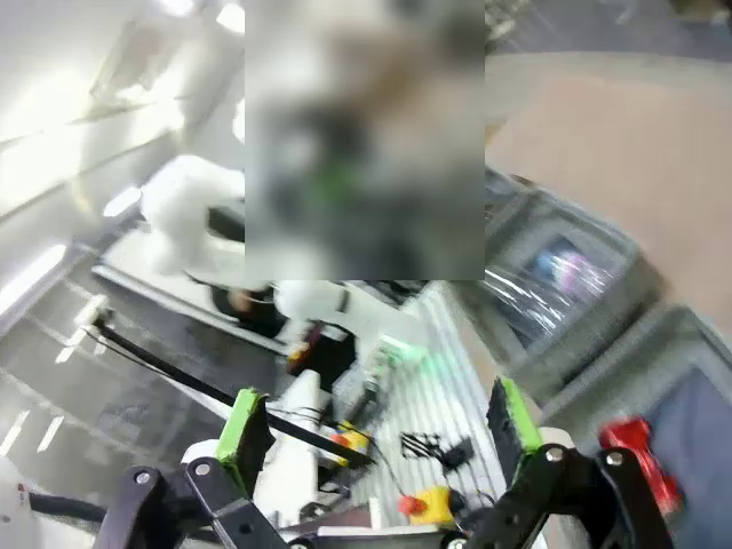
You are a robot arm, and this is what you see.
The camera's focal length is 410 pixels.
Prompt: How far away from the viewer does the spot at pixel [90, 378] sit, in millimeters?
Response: about 2752 mm

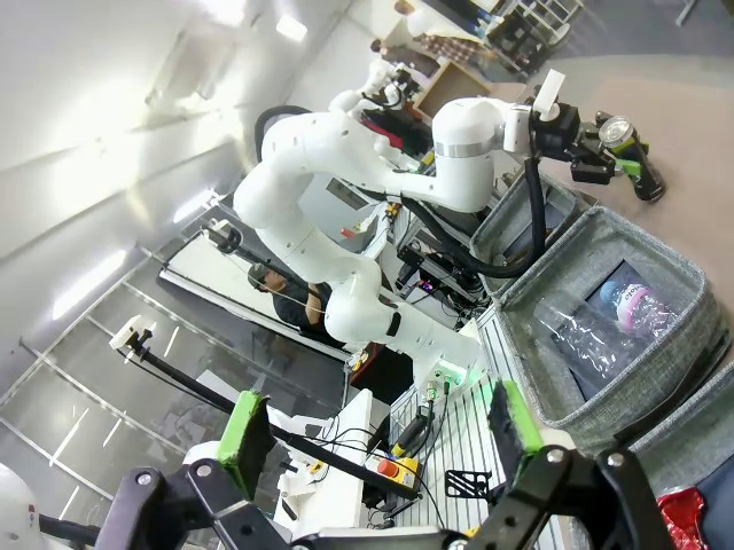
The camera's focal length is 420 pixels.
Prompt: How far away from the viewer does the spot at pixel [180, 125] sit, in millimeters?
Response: about 3180 mm

